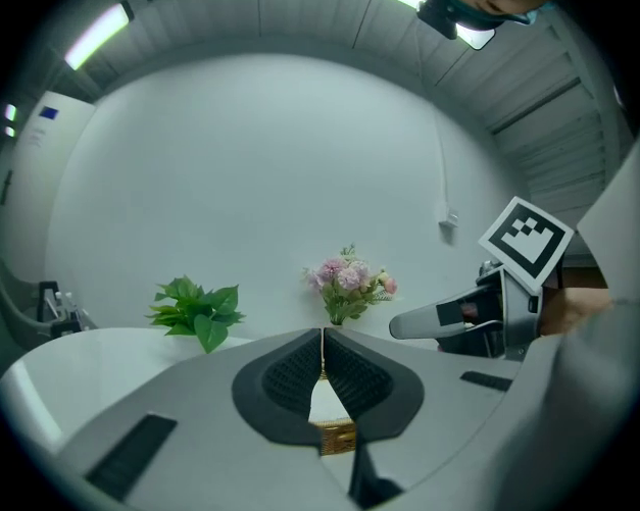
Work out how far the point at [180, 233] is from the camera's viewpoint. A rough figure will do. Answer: Roughly 0.43 meters from the viewpoint.
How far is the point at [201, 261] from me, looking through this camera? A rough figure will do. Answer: About 0.44 meters.
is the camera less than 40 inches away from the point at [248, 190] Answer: yes
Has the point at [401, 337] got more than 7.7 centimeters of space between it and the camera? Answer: yes
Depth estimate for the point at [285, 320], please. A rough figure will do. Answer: 0.47 meters from the camera.
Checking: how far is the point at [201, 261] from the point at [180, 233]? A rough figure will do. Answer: Straight line: 0.14 meters.
